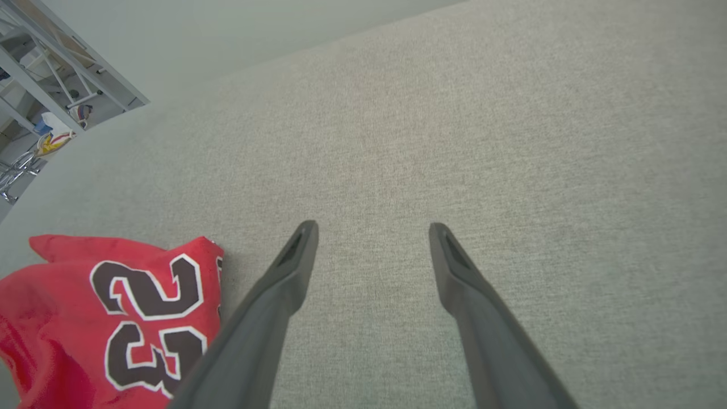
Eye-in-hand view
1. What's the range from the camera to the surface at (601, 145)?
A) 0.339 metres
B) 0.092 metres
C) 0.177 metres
C
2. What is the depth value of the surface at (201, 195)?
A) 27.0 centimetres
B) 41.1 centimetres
A
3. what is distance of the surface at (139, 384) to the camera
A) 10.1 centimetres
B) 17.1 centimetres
B
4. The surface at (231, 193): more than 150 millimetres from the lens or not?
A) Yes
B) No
A
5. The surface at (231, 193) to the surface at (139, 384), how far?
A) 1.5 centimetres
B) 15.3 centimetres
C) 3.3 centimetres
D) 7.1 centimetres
B
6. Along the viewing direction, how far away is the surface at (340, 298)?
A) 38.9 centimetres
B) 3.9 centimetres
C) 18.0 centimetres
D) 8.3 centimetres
C
